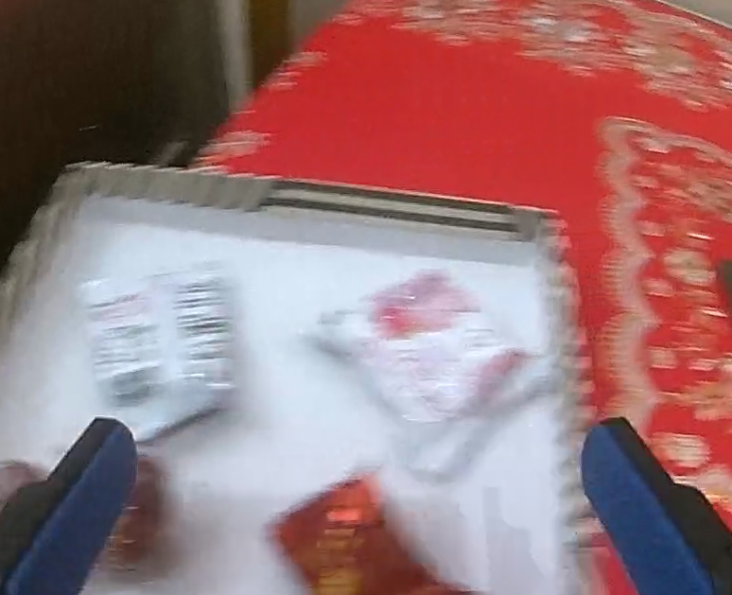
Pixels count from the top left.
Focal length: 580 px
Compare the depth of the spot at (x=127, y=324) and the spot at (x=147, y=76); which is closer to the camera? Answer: the spot at (x=127, y=324)
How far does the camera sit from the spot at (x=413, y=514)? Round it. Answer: 8 inches
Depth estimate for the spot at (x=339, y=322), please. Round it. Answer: 9 inches
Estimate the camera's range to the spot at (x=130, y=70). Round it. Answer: 20 inches
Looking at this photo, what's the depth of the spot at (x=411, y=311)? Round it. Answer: 9 inches
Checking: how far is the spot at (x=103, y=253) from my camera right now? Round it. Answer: 10 inches
